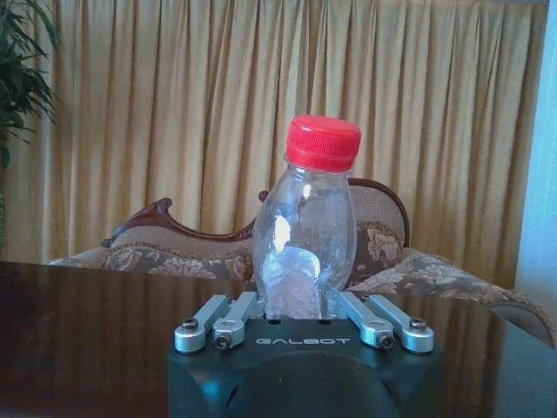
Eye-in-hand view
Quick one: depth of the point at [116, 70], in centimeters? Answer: about 234.6cm
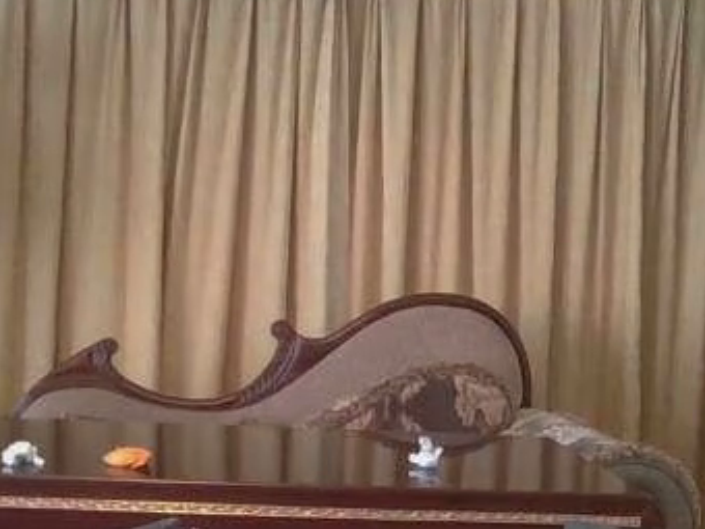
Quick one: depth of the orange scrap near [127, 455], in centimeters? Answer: about 103.6cm
